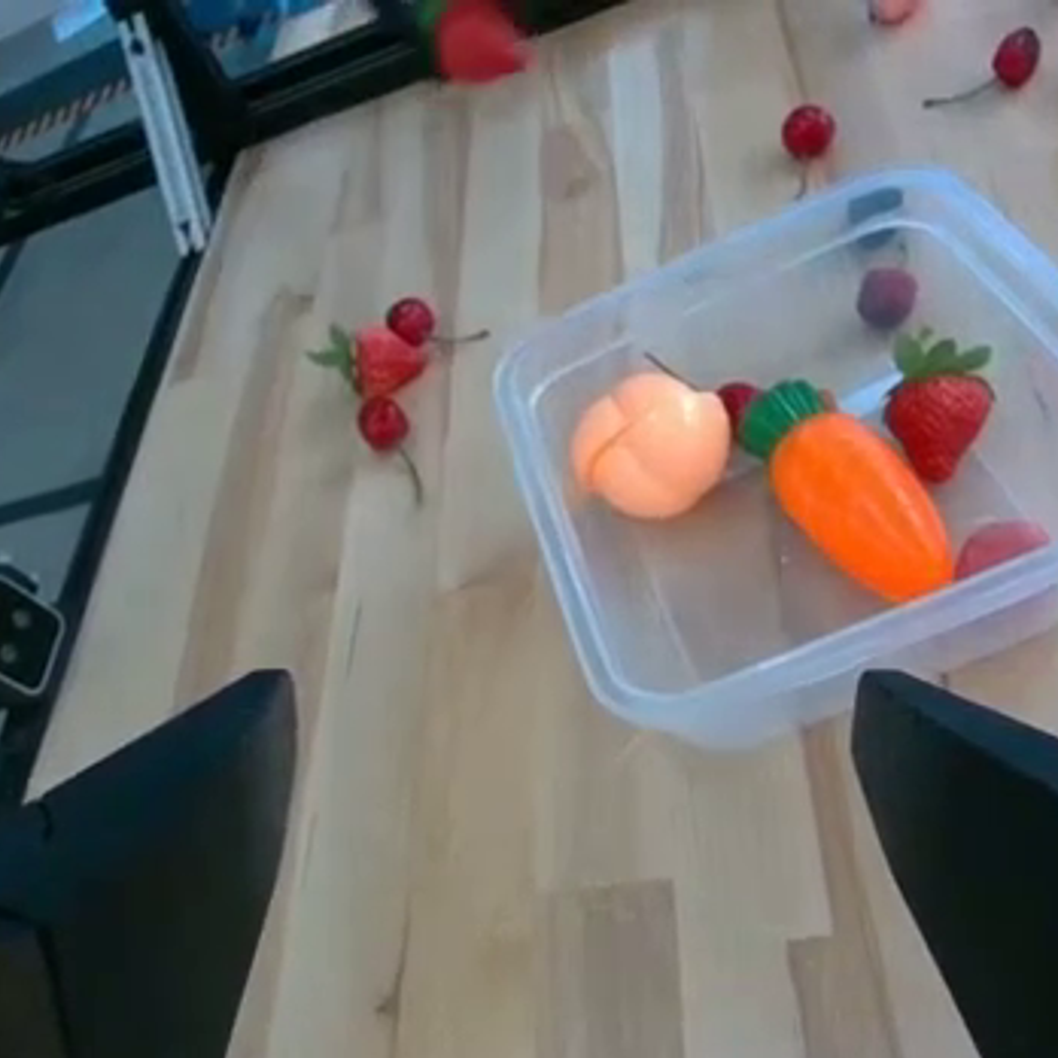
Trimming a strip off just one side edge, which side, left or right, would you crop to cut out the strawberry located at 937,408 but keep the round peach-coloured fruit located at 652,448?
=> Right
A person facing toward the camera: which side of the round peach-coloured fruit located at 652,448 is the orange carrot on for them, right or left?
=> Left
To centre the orange carrot in view, should the wrist camera pan right or left?
=> Right
